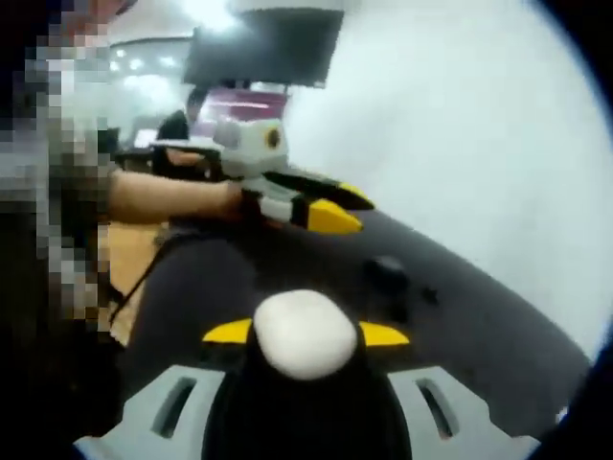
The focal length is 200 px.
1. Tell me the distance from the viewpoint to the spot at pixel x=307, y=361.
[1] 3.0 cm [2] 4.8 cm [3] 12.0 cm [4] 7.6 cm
4
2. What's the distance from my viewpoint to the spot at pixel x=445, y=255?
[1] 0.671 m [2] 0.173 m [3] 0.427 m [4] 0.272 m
3
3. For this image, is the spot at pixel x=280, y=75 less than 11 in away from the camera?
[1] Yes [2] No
2
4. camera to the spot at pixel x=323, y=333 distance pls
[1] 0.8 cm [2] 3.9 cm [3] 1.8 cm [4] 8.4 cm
4
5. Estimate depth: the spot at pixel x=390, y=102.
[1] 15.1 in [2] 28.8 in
2
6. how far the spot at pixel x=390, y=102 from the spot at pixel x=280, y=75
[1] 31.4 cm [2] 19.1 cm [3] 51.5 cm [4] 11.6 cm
3
